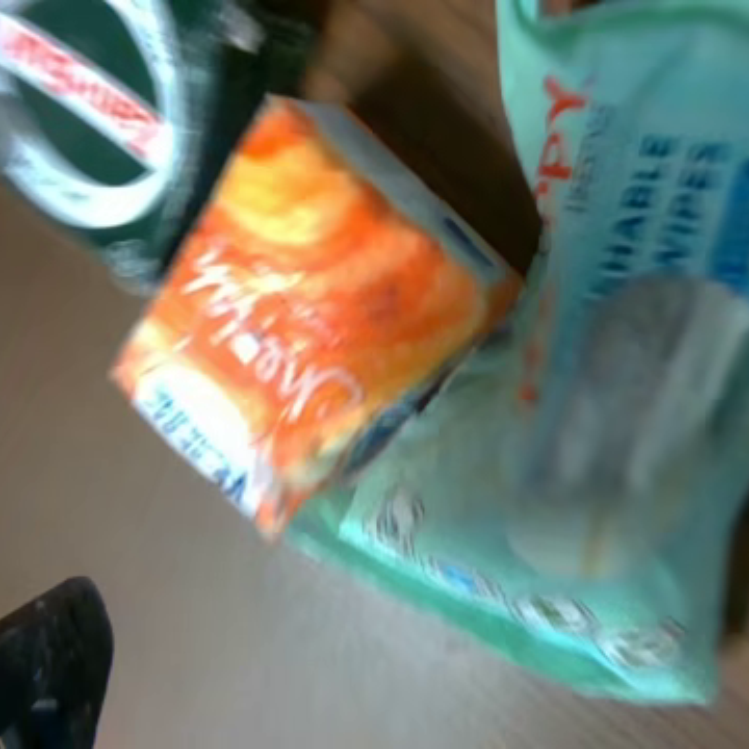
Q1. Does the packet at (x=340, y=288) measure wider than 0.1 meters across? True or false?
A1. false

Q2. What's the range from the camera to the packet at (x=340, y=288)? Give it in metres. Digits only.
A2. 0.113

